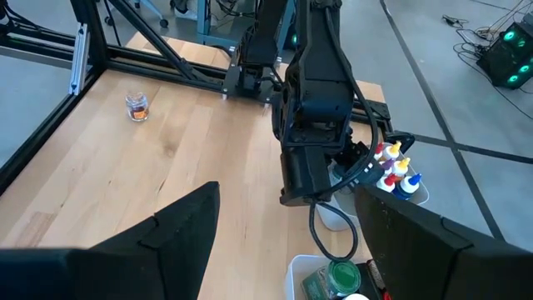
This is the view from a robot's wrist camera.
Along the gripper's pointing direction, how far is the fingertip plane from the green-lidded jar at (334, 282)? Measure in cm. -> 16.2cm.
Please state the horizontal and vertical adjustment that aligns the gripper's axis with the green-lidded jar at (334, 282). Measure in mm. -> 75mm to the right, then 220mm down.
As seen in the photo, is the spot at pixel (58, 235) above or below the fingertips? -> Below.
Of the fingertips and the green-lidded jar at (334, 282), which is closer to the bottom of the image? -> The green-lidded jar at (334, 282).
